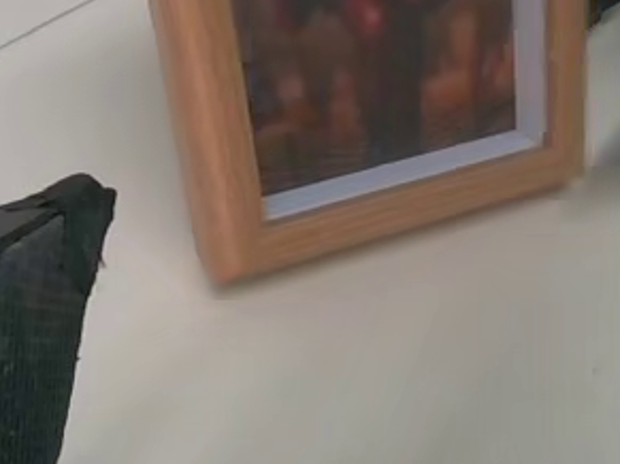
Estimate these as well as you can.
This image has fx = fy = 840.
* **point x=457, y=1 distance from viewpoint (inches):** 8.7
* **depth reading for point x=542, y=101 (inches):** 9.4
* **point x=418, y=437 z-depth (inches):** 8.2
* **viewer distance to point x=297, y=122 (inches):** 8.7
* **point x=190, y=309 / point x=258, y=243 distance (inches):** 1.1
